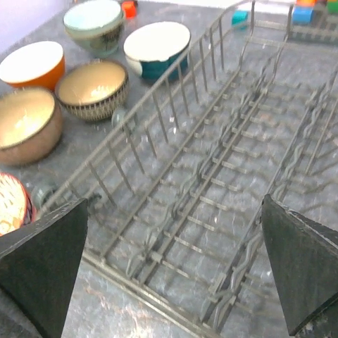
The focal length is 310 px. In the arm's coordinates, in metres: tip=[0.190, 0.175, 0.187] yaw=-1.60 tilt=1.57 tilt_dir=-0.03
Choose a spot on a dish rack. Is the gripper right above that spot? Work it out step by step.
Dish rack: at (275, 140)
Going straight down, the gripper lands at: (207, 306)
Gap right in the image ≈ 0.103 m
Gap up in the image ≈ 0.204 m
Image right, in the arm's axes = (cos(yaw), sin(yaw)) = (cos(-1.60), sin(-1.60)) = (-0.029, -1.000)
Image up, in the arm's axes = (-sin(yaw), cos(yaw)) = (1.000, -0.029)
Move = gap right × image right + gap up × image up = 0.103 × (-0.029, -1.000) + 0.204 × (1.000, -0.029) = (0.201, -0.109) m
Goal = tip + move = (0.190, 0.175) + (0.201, -0.109) = (0.391, 0.066) m
Length of the move = √(0.201² + (-0.109)²) = 0.229 m
Lined up (within 0.02 m)? 0.229 ≥ 0.02, so no
